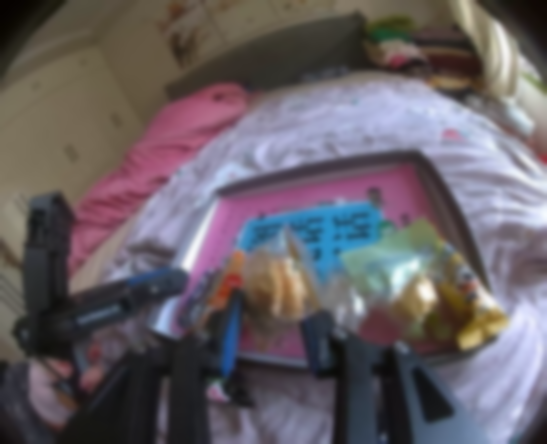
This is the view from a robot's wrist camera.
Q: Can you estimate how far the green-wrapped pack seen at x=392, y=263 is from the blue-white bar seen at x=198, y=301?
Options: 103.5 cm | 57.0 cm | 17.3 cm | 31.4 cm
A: 17.3 cm
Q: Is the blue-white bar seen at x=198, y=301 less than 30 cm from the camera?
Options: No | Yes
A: Yes
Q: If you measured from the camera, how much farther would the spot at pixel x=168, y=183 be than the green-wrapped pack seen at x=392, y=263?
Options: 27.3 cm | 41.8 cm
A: 41.8 cm
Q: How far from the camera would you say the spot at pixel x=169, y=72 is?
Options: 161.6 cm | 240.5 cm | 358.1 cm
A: 161.6 cm
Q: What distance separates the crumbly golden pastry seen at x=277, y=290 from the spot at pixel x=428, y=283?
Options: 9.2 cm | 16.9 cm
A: 9.2 cm
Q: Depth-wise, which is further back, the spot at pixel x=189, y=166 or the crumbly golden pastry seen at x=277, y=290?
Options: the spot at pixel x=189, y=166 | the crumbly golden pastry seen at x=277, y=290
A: the spot at pixel x=189, y=166
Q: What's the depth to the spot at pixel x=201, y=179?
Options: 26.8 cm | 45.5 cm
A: 45.5 cm
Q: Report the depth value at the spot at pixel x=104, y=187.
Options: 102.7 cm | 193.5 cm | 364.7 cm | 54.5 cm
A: 54.5 cm
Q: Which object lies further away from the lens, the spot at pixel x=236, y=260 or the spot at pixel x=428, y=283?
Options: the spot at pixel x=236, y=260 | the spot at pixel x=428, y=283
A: the spot at pixel x=236, y=260
